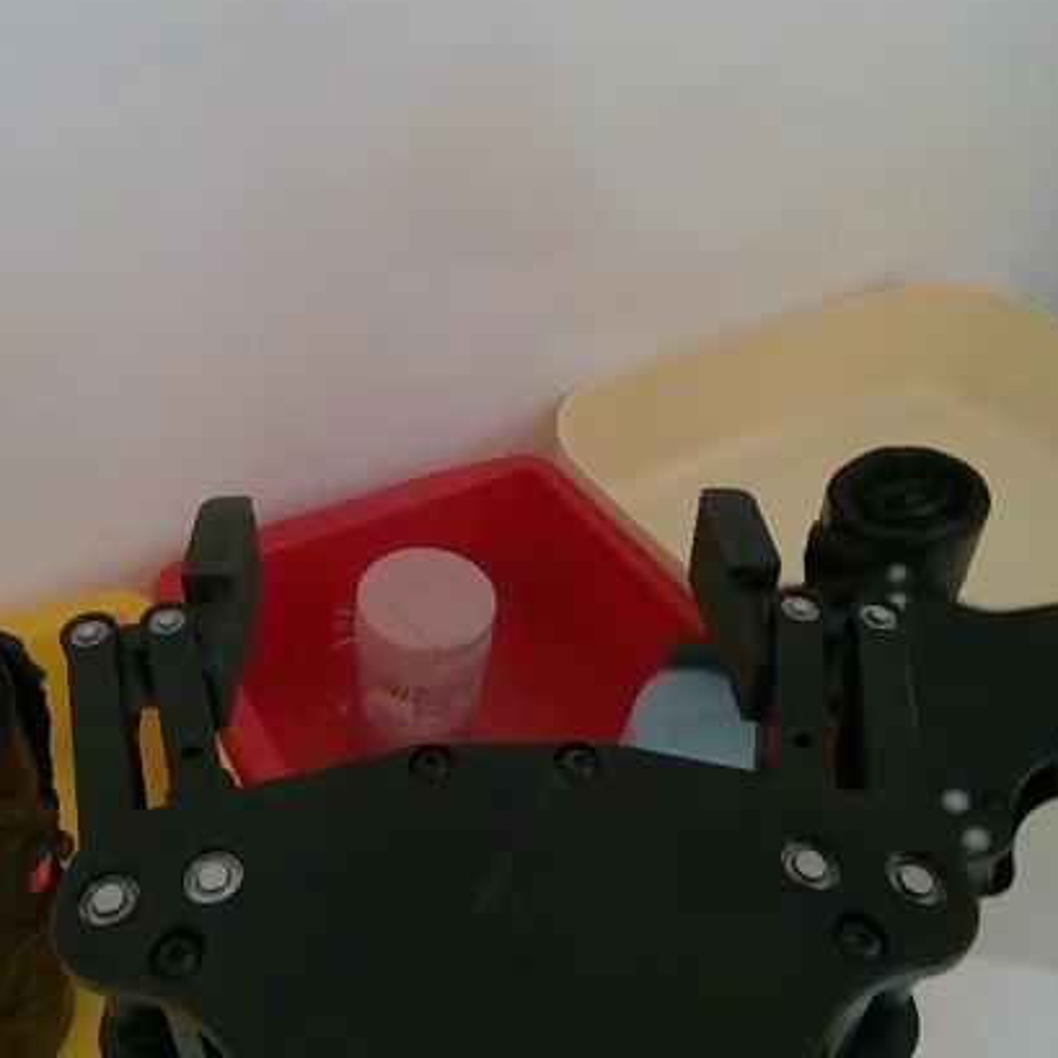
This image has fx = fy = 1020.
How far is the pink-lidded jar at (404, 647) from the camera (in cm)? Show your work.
Physical size ≈ 4.9 cm
Opposite edges: (355, 647), (490, 647)
Apparent size = 490 - 355 = 135 px
Depth = focal length * physical size / apparent size = 1020 * 4.9 / 135 = 37.0 cm
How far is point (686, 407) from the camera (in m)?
0.57
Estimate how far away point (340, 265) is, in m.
0.38
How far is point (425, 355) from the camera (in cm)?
43.0
